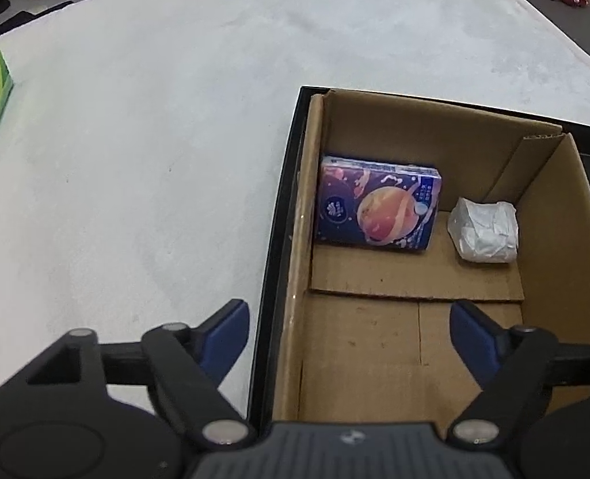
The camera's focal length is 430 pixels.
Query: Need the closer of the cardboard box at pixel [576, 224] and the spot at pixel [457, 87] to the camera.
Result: The cardboard box at pixel [576, 224]
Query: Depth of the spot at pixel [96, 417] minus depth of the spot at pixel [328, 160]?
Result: -18.9 centimeters
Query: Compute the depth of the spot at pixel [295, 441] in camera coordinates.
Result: 6.0 centimeters
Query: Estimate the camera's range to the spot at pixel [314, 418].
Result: 22.8 centimeters
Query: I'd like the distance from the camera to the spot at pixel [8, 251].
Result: 30.1 centimeters
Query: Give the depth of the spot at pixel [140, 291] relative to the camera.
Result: 28.0 centimeters
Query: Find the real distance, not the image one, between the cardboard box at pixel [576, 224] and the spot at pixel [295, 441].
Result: 21.3 centimeters
